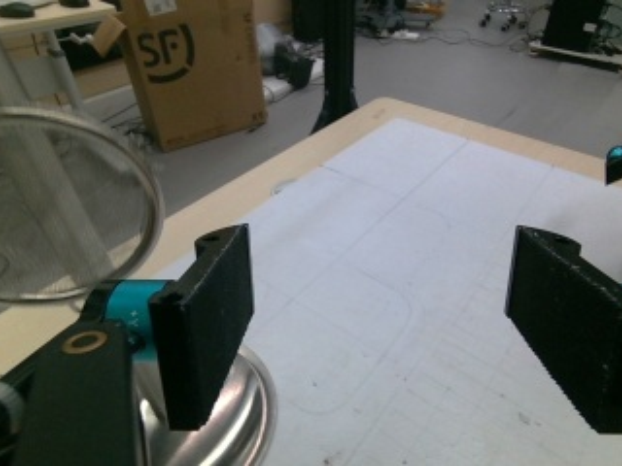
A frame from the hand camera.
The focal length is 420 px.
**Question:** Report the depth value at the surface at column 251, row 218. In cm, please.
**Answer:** From where the picture was taken, the surface at column 251, row 218 is about 48.9 cm away.

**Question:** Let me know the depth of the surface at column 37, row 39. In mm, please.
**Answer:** The surface at column 37, row 39 sits 1650 mm from the camera.

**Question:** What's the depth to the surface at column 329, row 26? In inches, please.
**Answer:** The camera sees the surface at column 329, row 26 at a depth of 53.5 in.

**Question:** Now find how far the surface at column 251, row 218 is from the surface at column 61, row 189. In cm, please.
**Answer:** The direct distance between the surface at column 61, row 189 and the surface at column 251, row 218 works out to 31.1 cm.

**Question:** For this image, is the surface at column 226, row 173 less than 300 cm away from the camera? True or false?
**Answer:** True.

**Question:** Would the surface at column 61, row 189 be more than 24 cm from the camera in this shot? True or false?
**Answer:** False.

